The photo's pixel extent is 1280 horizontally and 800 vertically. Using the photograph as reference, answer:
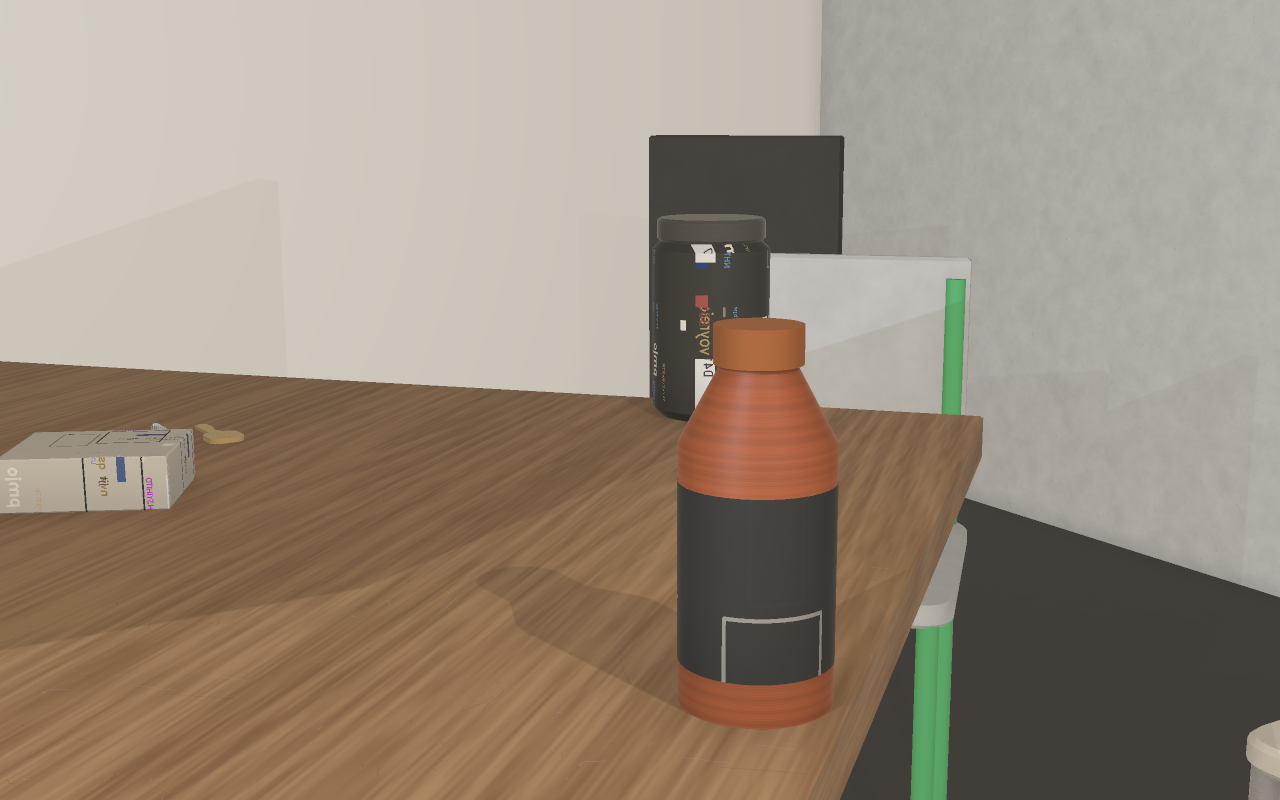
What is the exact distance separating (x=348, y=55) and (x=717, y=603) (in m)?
3.518

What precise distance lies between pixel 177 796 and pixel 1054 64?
3600 millimetres

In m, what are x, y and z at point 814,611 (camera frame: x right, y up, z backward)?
(0.056, -0.068, -0.482)

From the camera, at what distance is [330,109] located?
378.2 cm

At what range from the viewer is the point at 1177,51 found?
3.385 meters

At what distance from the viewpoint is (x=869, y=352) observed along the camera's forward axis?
218.3cm

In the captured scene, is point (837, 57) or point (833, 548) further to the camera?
point (837, 57)

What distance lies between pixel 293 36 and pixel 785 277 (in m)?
1.990

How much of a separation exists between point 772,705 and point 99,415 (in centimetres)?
65.6

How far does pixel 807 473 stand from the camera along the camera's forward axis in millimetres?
471

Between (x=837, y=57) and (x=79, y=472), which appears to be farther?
(x=837, y=57)

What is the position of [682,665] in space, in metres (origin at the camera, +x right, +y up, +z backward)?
(0.014, -0.089, -0.497)

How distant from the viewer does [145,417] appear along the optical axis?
0.985 meters

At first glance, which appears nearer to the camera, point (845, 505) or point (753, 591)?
point (753, 591)

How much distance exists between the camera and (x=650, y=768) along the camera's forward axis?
0.455 metres

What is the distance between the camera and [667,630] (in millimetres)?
576

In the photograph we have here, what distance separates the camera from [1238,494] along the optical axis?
11.022ft
